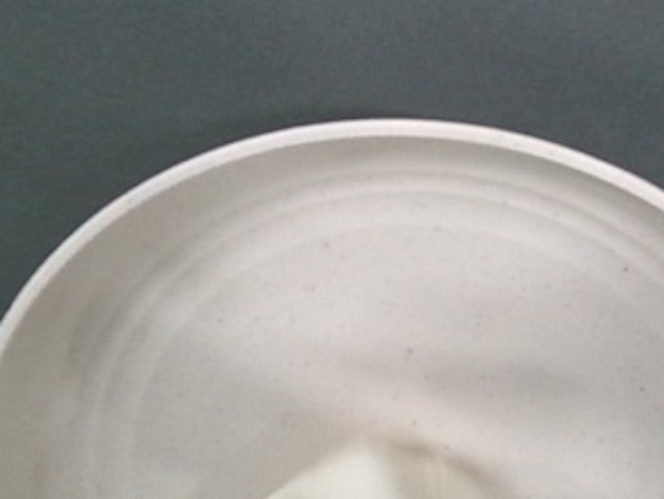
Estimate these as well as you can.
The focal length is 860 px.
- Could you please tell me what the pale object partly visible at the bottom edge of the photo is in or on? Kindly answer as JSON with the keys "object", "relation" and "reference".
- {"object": "pale object", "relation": "in", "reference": "round speckled dish"}
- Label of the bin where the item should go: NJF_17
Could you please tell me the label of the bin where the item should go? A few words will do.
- NJF_17
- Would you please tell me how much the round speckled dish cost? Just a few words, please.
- Can't tell from the photo
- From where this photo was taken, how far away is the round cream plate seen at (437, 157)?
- The distance between the lens and the round cream plate seen at (437, 157) is 17.4 cm.
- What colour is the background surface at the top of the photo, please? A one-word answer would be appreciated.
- Gray
